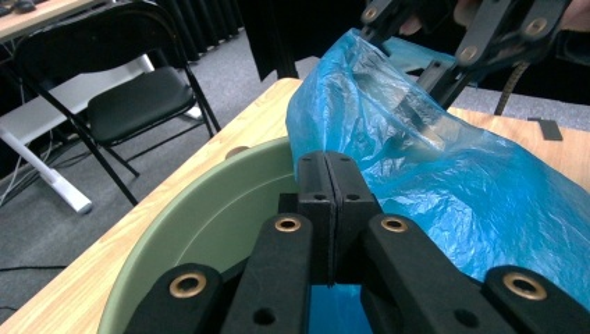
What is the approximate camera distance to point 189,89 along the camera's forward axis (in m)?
1.11

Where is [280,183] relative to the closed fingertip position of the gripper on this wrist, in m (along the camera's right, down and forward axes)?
(-0.021, 0.005, 0.122)

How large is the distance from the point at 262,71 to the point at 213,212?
1.51m

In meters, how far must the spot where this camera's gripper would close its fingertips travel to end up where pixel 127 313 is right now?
0.13

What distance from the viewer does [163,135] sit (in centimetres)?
166.8

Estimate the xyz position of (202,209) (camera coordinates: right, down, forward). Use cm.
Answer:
(-6.4, 2.9, 21.0)

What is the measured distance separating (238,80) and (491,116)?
1.75 m

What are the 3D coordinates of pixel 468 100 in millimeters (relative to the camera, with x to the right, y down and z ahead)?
(773, -296, 1340)

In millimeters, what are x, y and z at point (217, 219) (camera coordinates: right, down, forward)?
(-57, 38, 222)

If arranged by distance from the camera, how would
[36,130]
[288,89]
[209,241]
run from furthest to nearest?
[36,130], [288,89], [209,241]

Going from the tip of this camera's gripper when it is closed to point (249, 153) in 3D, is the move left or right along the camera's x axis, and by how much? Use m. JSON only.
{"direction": "left", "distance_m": 0.042}

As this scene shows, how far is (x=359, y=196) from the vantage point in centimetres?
8.1

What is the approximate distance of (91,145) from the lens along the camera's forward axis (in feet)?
3.33

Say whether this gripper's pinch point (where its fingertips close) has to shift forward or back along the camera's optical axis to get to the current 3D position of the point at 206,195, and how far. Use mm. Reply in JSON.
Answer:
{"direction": "forward", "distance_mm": 96}

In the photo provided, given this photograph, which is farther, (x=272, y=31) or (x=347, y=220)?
(x=272, y=31)

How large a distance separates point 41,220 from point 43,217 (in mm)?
16

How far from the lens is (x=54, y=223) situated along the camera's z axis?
1.38 meters

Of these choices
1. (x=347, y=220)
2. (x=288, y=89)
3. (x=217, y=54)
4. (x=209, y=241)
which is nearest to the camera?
(x=347, y=220)

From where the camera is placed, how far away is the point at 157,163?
5.053 feet

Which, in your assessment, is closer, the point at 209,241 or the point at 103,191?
the point at 209,241

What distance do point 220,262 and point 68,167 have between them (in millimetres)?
1873

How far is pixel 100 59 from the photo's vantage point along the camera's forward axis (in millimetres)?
868

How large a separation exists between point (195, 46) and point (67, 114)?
152.8cm

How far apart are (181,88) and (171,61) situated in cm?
116.2

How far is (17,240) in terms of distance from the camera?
1347 mm

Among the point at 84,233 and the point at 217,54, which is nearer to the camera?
the point at 84,233

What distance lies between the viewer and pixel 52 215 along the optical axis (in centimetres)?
142.3
